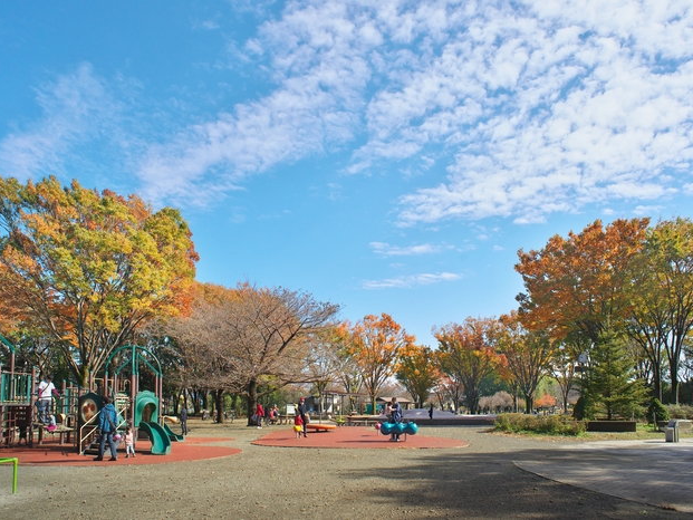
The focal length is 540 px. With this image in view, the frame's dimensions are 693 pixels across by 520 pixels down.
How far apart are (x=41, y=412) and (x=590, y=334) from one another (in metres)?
27.2

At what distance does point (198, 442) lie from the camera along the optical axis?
63.9 ft

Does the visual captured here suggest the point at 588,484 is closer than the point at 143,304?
Yes

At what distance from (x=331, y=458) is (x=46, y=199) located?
17.3 metres

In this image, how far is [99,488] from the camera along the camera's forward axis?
381 inches

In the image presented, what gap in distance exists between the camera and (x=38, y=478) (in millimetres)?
10972

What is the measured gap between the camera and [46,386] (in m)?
19.6

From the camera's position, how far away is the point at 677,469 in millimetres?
10928

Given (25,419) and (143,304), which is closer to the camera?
(25,419)

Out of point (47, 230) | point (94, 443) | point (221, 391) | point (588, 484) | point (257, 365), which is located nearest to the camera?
point (588, 484)

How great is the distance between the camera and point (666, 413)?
25621 mm

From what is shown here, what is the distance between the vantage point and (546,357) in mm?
43037

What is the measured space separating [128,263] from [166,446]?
1168 cm

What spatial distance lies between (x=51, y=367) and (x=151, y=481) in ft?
121

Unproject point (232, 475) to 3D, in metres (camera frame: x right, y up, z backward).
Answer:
(-2.33, -4.43, -11.05)

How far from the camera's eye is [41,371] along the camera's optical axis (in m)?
36.0

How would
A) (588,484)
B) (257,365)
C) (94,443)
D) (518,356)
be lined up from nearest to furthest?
(588,484) → (94,443) → (257,365) → (518,356)

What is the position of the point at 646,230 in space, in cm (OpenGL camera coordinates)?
(1648, 162, -2938)

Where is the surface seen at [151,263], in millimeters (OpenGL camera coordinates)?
(-9156, -188, -25321)

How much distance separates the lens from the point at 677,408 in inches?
1053

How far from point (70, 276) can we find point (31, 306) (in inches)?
119

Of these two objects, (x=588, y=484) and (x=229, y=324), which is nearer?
(x=588, y=484)

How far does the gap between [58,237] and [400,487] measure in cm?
1895
